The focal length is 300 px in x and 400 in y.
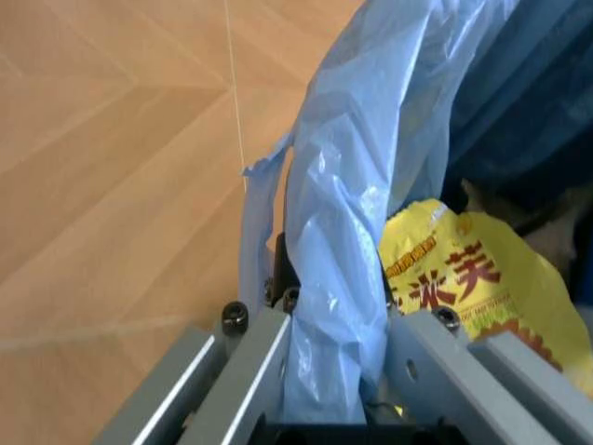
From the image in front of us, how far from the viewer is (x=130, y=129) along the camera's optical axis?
579mm

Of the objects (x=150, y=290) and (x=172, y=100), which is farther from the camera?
(x=172, y=100)

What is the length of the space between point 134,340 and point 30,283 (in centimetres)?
16.3

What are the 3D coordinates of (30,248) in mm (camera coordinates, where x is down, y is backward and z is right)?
(28, -443, -395)

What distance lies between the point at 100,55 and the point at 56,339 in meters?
0.475

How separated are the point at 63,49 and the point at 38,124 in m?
0.173

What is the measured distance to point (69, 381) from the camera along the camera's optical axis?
1.249 feet

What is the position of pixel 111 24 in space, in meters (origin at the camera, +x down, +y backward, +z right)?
(-0.347, -0.702, -0.434)

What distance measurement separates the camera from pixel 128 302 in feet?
1.438

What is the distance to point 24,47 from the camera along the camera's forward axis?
61.4 centimetres

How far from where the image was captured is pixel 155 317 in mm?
437

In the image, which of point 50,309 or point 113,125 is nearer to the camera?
point 50,309

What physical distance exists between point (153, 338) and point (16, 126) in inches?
15.74

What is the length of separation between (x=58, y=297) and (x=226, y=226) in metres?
0.251

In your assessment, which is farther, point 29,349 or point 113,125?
point 113,125

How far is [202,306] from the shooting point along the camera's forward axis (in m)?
0.458

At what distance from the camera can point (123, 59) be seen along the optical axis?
66.0 centimetres

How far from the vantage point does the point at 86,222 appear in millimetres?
478

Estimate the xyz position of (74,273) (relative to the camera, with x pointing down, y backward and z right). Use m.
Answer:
(0.056, -0.441, -0.329)

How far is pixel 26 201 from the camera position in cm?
47.3

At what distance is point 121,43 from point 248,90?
0.296 metres
